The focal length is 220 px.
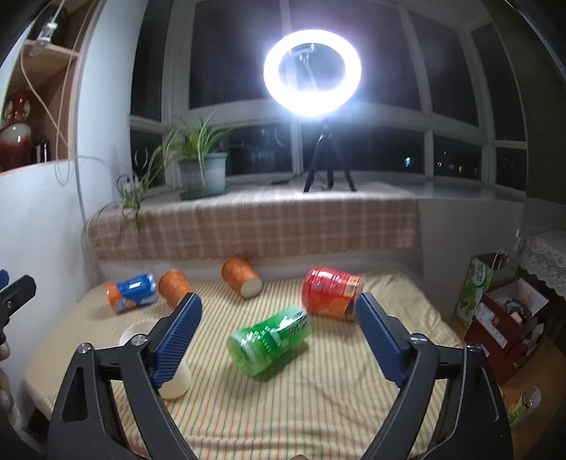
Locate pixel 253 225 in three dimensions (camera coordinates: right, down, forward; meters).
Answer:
(-0.055, -0.021, 0.477)

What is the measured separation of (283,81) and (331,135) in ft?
0.665

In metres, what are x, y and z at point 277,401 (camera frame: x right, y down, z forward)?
(-0.002, 0.209, 0.216)

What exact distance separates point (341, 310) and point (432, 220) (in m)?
0.372

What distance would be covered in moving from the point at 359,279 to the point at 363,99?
121.0 cm

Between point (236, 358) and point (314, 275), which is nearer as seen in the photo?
point (236, 358)

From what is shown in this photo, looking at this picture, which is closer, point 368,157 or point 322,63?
point 322,63

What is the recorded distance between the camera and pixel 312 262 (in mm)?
506

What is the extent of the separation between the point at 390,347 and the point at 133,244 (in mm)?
611

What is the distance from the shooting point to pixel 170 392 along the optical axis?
7.87 inches

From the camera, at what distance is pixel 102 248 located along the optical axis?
49.9 cm

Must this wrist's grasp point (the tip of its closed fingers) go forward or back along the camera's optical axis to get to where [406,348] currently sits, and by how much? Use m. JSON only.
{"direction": "back", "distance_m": 0.065}

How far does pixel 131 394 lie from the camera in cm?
4.1

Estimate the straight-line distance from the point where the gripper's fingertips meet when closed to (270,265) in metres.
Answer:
0.382

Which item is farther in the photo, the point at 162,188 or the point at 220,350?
the point at 162,188

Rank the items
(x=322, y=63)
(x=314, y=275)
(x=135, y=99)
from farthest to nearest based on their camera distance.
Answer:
(x=135, y=99), (x=322, y=63), (x=314, y=275)

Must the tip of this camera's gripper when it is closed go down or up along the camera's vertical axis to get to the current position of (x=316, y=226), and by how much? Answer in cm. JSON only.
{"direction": "up", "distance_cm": 5.5}

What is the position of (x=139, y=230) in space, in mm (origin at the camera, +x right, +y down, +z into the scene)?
(-362, -12, 481)

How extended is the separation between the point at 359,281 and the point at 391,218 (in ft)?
0.719

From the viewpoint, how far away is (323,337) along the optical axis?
325 mm

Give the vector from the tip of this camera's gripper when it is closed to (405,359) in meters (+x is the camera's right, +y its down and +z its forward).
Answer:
(0.047, 0.010, -0.067)

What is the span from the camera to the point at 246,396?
223 mm

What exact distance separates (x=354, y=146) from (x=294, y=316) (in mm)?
1146

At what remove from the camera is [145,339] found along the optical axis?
0.228 ft

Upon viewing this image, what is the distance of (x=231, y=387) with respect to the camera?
0.238 m

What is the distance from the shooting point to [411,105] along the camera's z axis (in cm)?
104.2

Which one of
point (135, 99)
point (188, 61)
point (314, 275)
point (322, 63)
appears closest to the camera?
point (314, 275)
